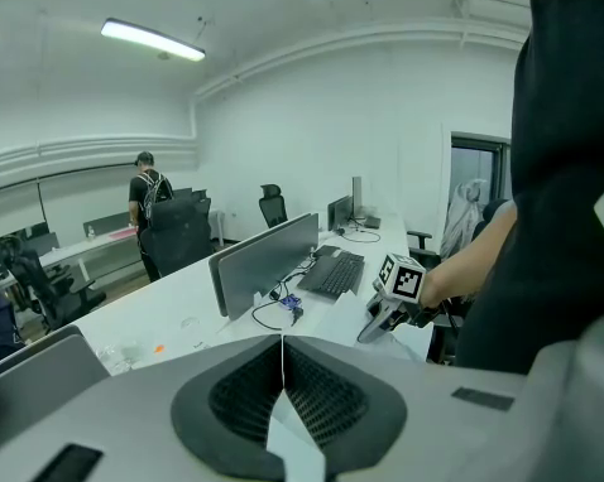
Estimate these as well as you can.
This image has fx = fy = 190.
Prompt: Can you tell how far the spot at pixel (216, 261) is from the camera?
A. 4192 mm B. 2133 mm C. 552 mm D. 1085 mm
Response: C

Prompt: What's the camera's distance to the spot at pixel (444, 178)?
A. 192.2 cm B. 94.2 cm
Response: A

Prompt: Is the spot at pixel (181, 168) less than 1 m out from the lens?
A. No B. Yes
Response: A

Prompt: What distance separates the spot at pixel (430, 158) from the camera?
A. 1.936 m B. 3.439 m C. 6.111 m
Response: A

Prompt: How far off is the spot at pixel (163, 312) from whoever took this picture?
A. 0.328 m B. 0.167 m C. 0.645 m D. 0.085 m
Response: C

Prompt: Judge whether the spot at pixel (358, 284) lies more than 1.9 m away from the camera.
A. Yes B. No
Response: B

